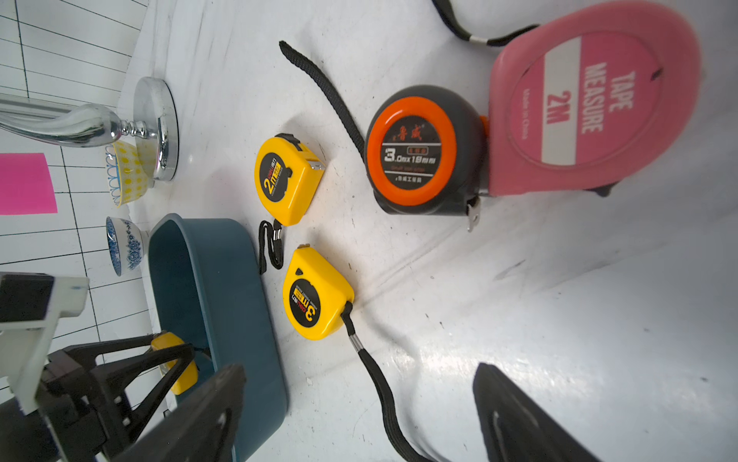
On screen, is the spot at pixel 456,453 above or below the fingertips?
below
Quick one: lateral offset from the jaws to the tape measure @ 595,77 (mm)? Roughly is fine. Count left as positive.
-80
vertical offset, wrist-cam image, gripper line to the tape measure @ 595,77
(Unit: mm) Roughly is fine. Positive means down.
-92
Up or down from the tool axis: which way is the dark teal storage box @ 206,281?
down
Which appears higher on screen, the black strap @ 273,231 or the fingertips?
the black strap @ 273,231
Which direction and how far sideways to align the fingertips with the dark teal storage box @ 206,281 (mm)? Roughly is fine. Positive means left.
136
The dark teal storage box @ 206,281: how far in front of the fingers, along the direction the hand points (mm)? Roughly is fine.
121
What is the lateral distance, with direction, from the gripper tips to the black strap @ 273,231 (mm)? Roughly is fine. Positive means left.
81
